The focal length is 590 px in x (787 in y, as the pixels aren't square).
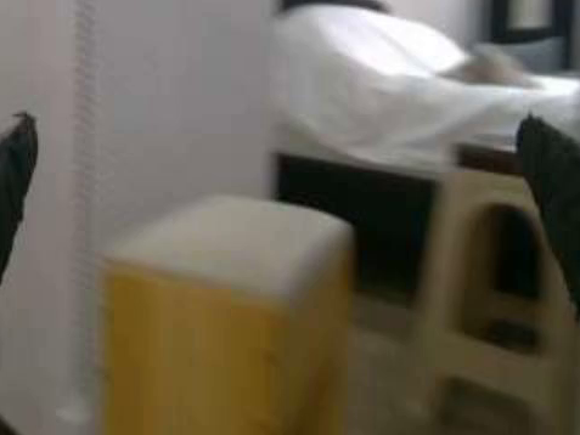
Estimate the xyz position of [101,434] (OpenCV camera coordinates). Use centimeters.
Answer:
(-24.2, 20.7, 75.6)

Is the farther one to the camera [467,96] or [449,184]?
[467,96]

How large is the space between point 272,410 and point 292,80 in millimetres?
1524

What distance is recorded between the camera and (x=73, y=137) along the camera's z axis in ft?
2.995

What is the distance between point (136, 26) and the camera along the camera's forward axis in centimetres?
97.5

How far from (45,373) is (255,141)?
55.1 centimetres

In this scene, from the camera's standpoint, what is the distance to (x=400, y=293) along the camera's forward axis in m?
2.031

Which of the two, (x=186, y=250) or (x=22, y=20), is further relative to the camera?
(x=22, y=20)

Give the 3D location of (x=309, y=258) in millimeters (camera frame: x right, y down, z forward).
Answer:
(22, 38, 769)

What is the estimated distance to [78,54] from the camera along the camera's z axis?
89.3cm

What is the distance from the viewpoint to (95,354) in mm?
1011

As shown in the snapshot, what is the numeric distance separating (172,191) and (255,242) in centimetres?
39.8

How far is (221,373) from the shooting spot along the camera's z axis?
679mm

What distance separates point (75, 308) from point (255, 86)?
51.9 centimetres

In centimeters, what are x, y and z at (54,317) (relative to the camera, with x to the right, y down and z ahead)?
(-40.4, 12.9, 99.2)

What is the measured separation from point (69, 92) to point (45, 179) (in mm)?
131

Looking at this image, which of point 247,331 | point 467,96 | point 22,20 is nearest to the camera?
point 247,331

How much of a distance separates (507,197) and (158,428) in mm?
874

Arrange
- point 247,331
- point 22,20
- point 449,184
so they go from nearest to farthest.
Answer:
point 247,331 < point 22,20 < point 449,184

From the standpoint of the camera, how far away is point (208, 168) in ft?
3.855

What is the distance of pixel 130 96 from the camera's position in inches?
38.88

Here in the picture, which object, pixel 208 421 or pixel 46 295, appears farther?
pixel 46 295

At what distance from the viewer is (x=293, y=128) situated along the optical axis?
2.116m
